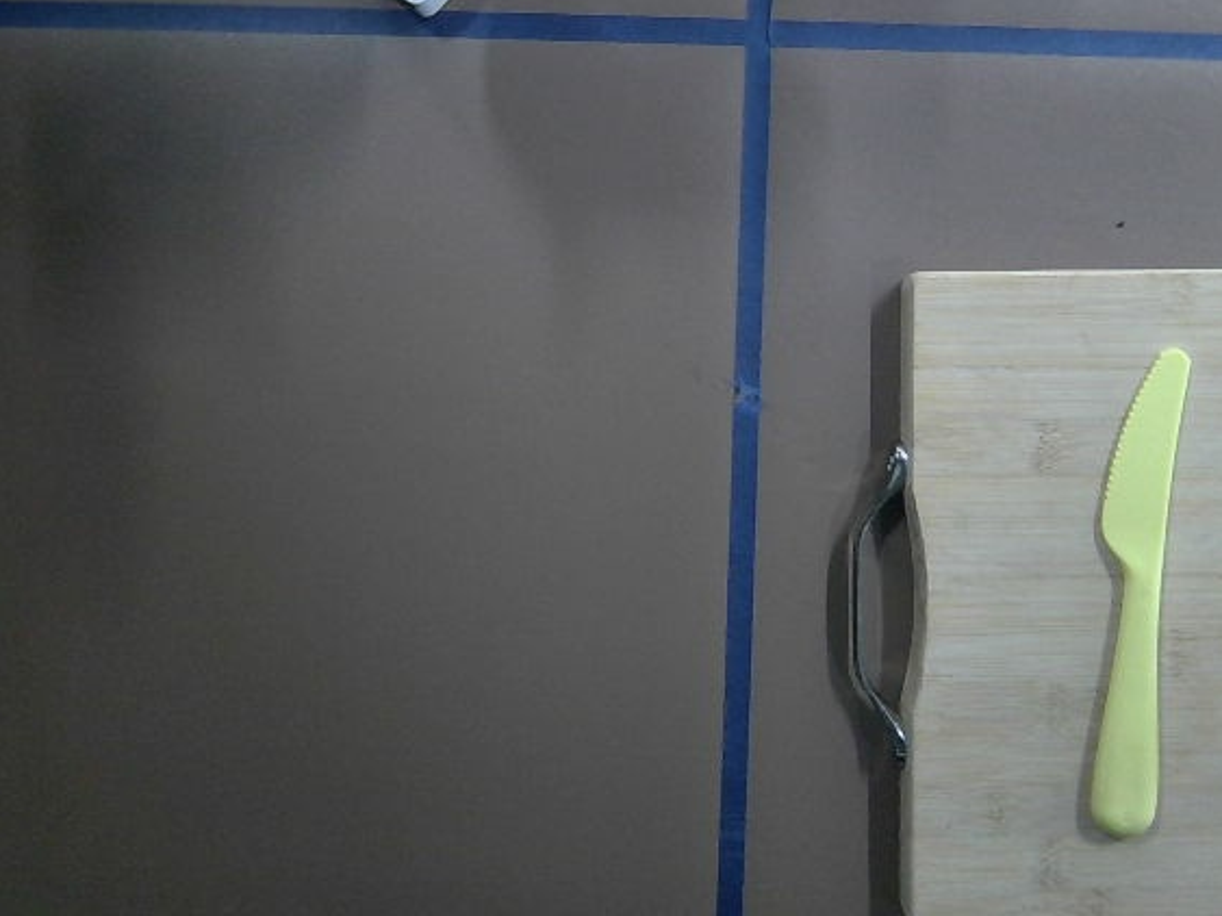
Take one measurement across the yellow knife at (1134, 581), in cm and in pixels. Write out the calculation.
Physical size: about 16.4 cm
Edge pixels: (1116, 834), (1150, 368)
Size in the image = sqrt((1150 - 1116)^2 + (834 - 368)^2) = 467 px
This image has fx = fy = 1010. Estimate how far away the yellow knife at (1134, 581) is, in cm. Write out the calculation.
Distance from the camera = focal length * physical size / size in the image = 1010 * 16.4 / 467 = 35.5 cm
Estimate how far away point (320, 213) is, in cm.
36.8
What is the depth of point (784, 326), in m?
0.37
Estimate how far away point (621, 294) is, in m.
0.37
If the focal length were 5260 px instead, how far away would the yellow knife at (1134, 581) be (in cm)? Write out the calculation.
Distance from the camera = focal length * physical size / size in the image = 5260 * 16.4 / 467 = 184.7 cm
